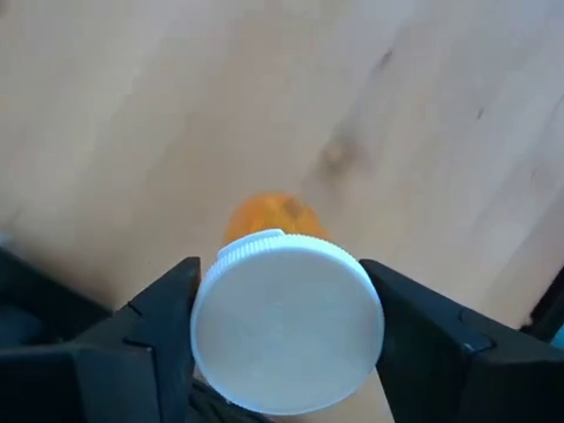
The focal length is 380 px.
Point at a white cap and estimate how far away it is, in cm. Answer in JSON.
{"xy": [287, 321], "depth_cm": 8.7}
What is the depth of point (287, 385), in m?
0.09
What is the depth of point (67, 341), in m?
0.26
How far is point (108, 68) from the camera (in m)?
0.27
